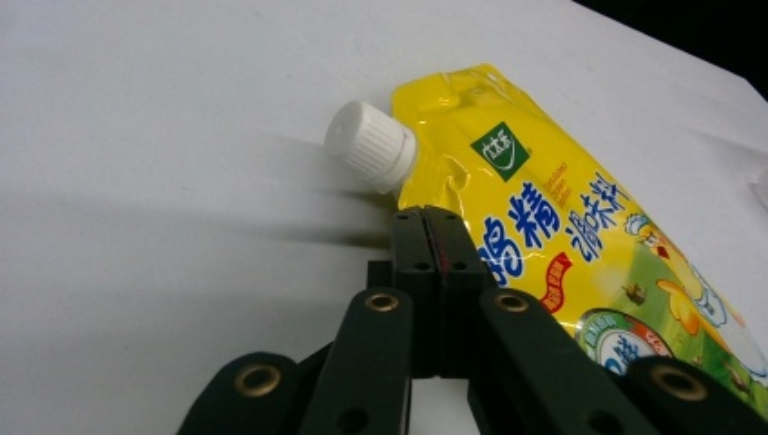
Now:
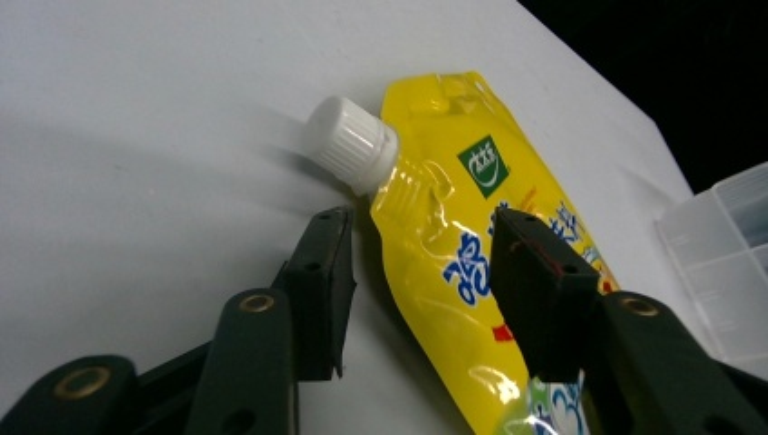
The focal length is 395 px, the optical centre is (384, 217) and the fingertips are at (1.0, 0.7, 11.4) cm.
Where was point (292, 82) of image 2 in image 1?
[315, 104]
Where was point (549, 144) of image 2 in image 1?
[597, 121]
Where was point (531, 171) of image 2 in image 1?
[558, 149]
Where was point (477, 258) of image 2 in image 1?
[503, 241]
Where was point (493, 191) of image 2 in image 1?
[513, 173]
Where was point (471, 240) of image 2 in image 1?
[495, 224]
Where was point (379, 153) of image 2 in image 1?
[400, 150]
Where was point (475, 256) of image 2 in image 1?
[501, 239]
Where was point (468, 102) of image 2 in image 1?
[479, 93]
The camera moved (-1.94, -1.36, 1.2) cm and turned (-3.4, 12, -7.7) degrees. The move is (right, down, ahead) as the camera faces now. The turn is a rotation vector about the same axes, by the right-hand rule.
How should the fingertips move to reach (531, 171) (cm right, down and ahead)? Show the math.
In image 1: (558, 149)
Lens distortion: small
Without the rotation = (558, 149) rotated by (3.4, -12, 7.7) degrees = (476, 147)
Shift in x = 476 - 531 = -55 px
Pixels from centre = 476 - 384 = 92 px
Depth = (focal length · move right - pixels from centre · move ahead) / shift = (395 · (-1.94) - 92 · 1.2) / (-55) = (-766.3 - 110.4) / (-55) = -876.7 / (-55) = 15.9 cm
Right of the camera = (x - centre x) · depth / focal length = (531 - 384) · 15.9 / 395 = 5.9 cm
Down from the camera = (y - centre y) · depth / focal length = (171 - 217) · 15.9 / 395 = -1.9 cm
From the fingertips = (right, down, depth) - fingertips = (5.9, -1.9, 15.9) - (1.0, 0.7, 11.4) = (4.9, -2.6, 4.5) cm
Would the fingertips close on that exact spot? no
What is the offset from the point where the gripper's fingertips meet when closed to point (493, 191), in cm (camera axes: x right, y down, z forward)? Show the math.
In image 1: (513, 173)
Lens distortion: small
Without the rotation = (513, 173) rotated by (3.4, -12, 7.7) degrees = (433, 163)
Shift in x = 433 - 493 = -60 px
Pixels from centre = 433 - 384 = 49 px
Depth = (focal length · move right - pixels from centre · move ahead) / shift = (395 · (-1.94) - 49 · 1.2) / (-60) = (-766.3 - 58.8) / (-60) = -825.1 / (-60) = 13.8 cm
Right of the camera = (x - centre x) · depth / focal length = (493 - 384) · 13.8 / 395 = 3.8 cm
Down from the camera = (y - centre y) · depth / focal length = (191 - 217) · 13.8 / 395 = -0.9 cm
From the fingertips = (right, down, depth) - fingertips = (3.8, -0.9, 13.8) - (1.0, 0.7, 11.4) = (2.8, -1.6, 2.4) cm
Would the fingertips close on that exact spot? no
